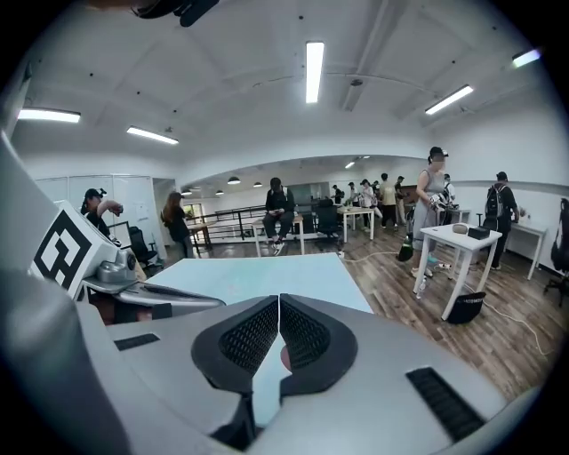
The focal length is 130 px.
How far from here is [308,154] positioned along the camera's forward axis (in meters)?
2.819

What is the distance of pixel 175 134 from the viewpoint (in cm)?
245.9

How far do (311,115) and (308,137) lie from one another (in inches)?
21.05

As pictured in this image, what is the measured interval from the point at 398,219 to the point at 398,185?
3.567 ft

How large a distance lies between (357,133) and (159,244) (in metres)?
5.569

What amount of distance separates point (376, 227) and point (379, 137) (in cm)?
241.9

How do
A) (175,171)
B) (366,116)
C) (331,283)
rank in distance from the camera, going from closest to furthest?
(331,283), (366,116), (175,171)

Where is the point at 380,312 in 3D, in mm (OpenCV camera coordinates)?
(891, 784, 967)

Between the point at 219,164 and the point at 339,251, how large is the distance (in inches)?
134.13

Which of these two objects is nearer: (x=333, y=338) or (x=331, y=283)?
(x=333, y=338)

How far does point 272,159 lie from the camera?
2.906 meters

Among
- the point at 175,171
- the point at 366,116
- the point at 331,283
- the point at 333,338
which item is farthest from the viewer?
the point at 175,171

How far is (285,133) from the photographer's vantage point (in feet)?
8.829

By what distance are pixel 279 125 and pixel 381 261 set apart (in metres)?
3.371

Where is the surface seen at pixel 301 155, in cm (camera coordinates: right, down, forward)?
(41.0, -164.6, 284.3)

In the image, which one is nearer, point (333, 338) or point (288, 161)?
point (333, 338)

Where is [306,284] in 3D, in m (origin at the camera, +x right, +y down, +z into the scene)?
(0.094, 0.240, 0.536)

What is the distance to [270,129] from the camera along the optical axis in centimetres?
266.2

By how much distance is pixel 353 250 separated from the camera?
2.327m

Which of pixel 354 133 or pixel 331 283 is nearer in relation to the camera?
pixel 331 283

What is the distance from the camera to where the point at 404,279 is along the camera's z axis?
1267 mm

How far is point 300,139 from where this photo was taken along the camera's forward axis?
2.720 m

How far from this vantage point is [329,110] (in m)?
2.408
